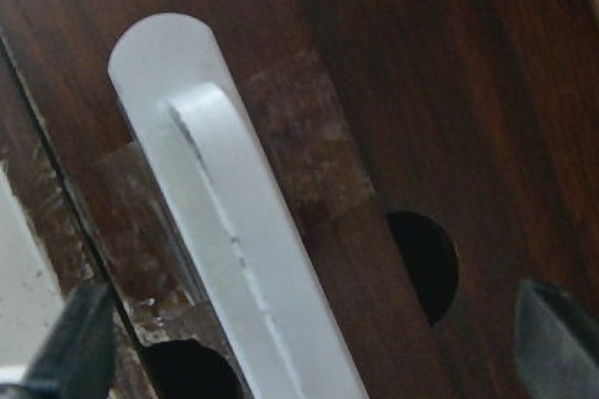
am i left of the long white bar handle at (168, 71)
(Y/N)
N
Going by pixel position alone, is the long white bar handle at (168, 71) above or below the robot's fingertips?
above
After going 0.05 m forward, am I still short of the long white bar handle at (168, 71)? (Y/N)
N
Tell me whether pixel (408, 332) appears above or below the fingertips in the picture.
below
